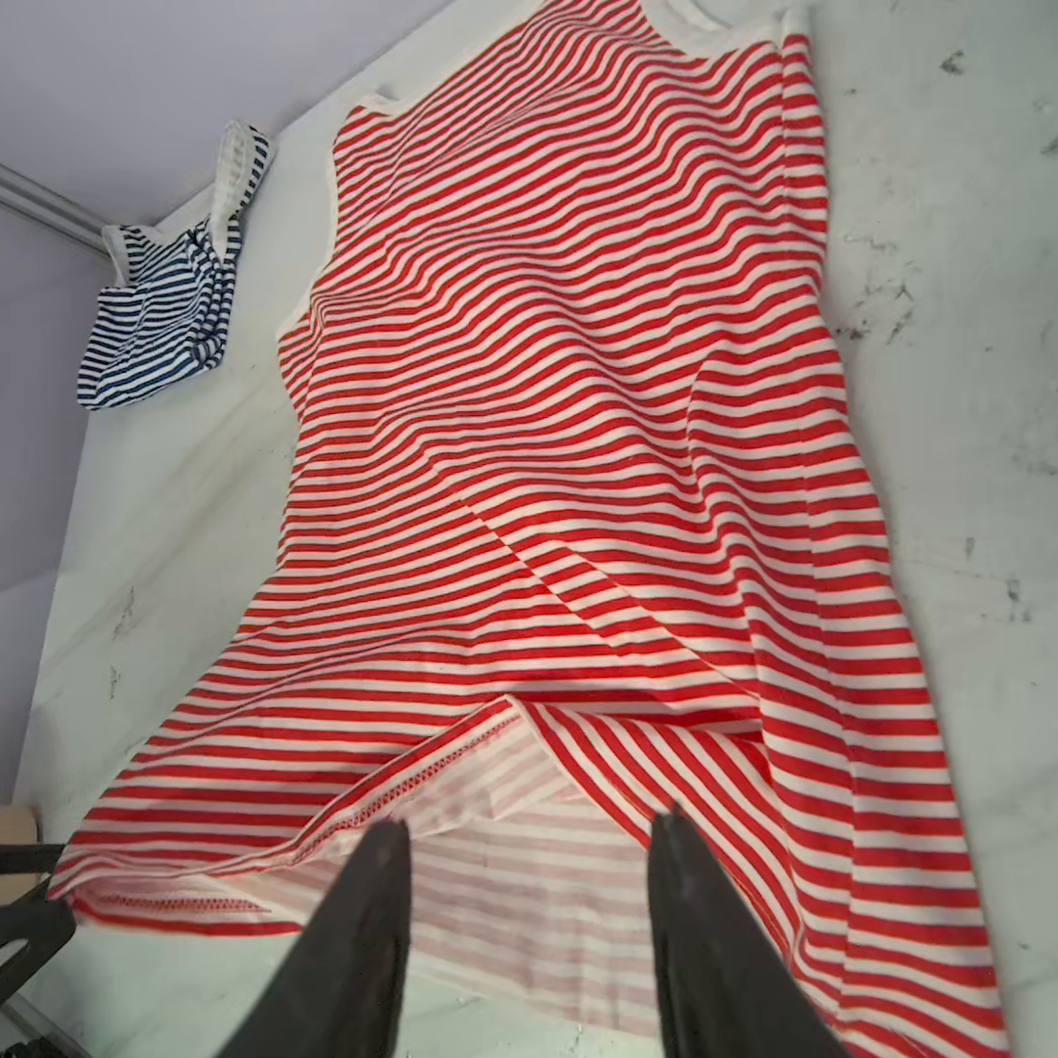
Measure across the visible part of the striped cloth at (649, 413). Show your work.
True size ≈ 44.2 cm
Edge pixels: (527, 1000), (729, 31)
Size in pixels = √((729 - 527)² + (1000 - 31)²) = 990 px
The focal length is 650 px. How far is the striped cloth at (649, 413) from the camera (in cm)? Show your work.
Distance = focal length × true size / size in pixels = 650 × 44.2 / 990 = 29.0 cm
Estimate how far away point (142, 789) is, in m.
0.319
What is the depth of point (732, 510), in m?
0.258
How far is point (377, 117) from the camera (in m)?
0.493
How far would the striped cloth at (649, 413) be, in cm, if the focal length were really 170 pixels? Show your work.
Distance = focal length × true size / size in pixels = 170 × 44.2 / 990 = 7.6 cm
